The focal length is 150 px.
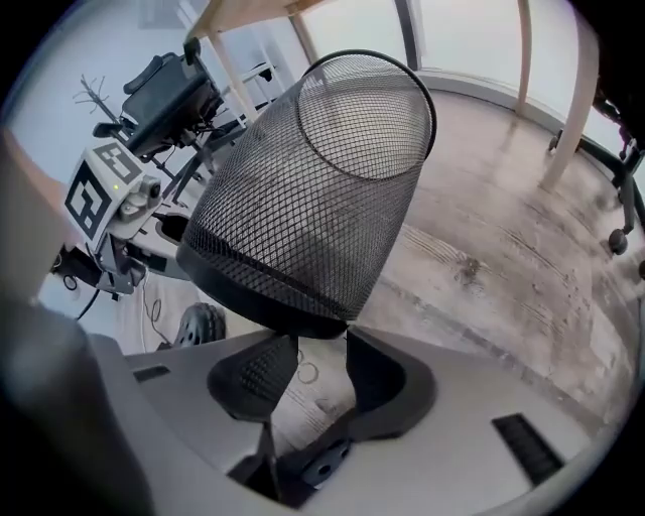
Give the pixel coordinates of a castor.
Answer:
(617, 243)

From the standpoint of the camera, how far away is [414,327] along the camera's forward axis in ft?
0.576

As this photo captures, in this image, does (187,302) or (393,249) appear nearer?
(393,249)

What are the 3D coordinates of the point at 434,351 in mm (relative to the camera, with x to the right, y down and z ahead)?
(58, 51, 61)

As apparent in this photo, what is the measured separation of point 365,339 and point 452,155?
439 millimetres

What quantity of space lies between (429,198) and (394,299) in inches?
7.87

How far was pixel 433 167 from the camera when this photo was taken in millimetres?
267

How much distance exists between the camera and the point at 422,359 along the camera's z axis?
5.7 cm

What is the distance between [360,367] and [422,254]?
19.2 centimetres

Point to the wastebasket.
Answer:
(312, 191)

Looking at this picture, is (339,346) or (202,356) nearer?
(202,356)

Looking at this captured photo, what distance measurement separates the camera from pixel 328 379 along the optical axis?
17.6cm

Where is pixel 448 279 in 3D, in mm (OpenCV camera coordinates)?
(179, 38, 183)

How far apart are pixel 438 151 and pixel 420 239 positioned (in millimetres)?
267

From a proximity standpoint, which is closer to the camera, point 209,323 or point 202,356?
point 202,356

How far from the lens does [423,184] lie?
258 mm

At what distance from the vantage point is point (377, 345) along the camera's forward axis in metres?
0.076

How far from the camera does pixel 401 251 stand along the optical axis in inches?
8.79

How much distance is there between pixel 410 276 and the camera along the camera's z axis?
204mm
